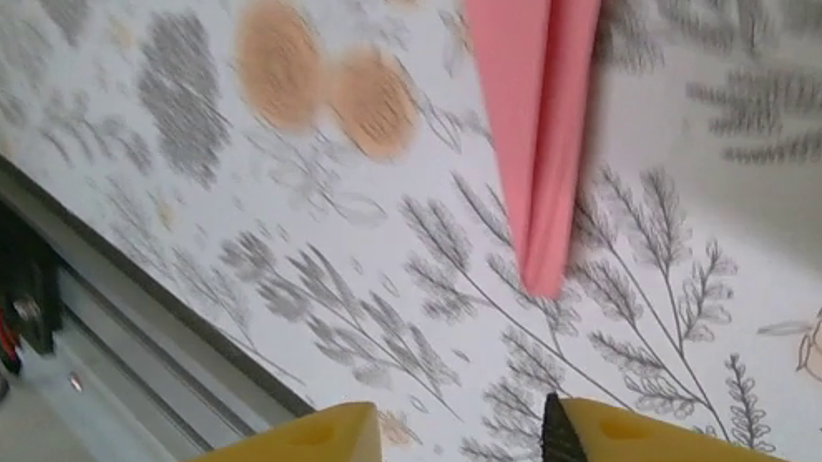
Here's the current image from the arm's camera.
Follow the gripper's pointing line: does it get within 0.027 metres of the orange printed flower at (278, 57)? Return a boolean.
false
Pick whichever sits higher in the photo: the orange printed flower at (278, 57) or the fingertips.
the orange printed flower at (278, 57)
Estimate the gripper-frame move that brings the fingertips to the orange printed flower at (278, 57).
0.055 metres left; 0.022 metres up; 0.126 metres forward
